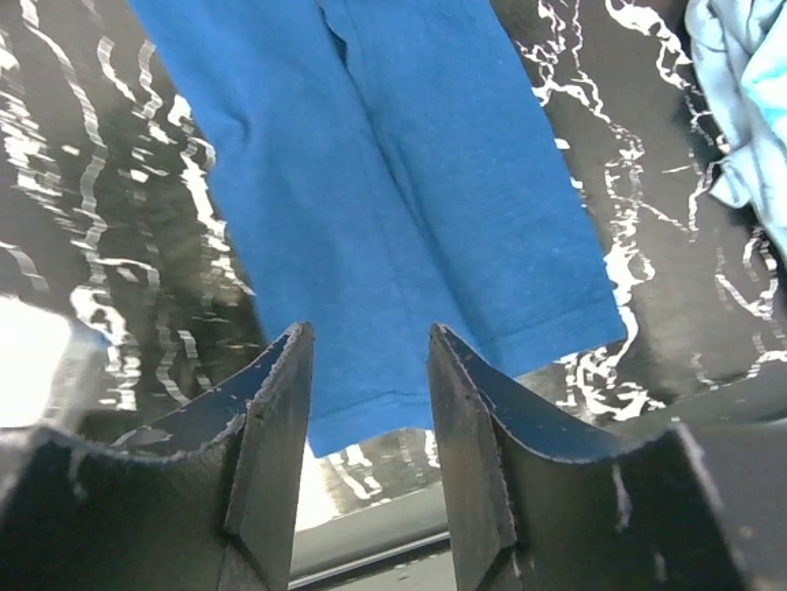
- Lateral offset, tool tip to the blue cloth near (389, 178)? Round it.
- 1 centimetre to the right.
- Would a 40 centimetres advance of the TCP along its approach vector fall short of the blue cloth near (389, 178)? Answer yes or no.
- No.
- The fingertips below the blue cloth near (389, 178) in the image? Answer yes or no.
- Yes.
